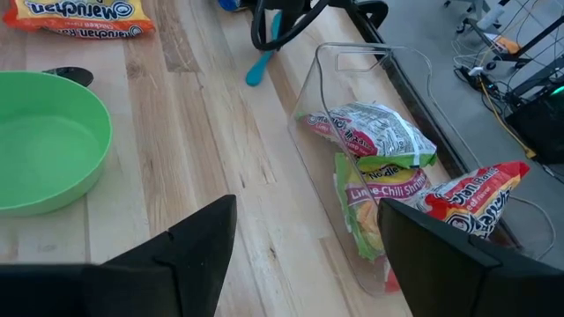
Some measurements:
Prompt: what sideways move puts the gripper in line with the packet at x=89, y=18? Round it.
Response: 22 centimeters to the left

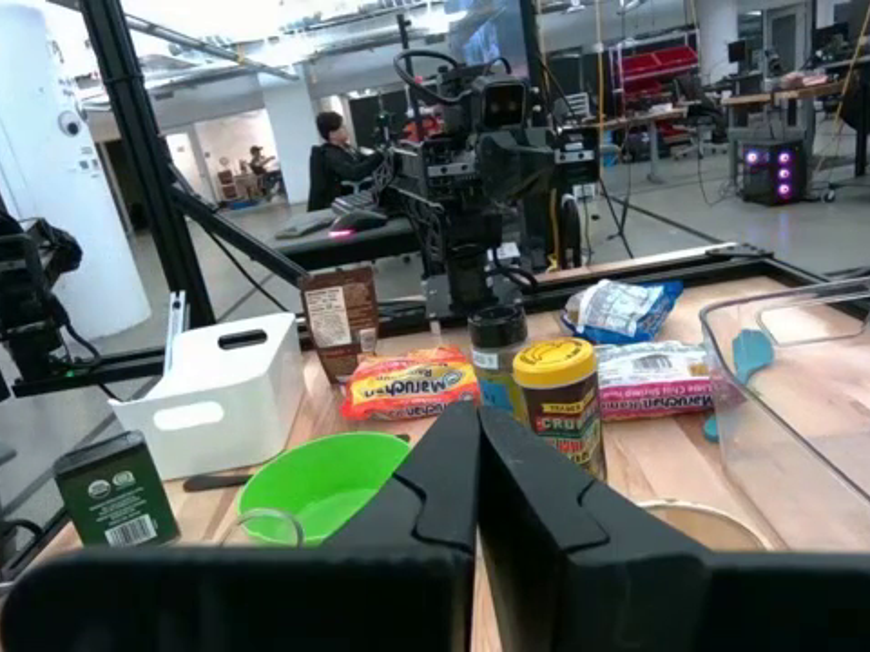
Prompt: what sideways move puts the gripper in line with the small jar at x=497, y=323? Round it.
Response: 4 centimeters to the right

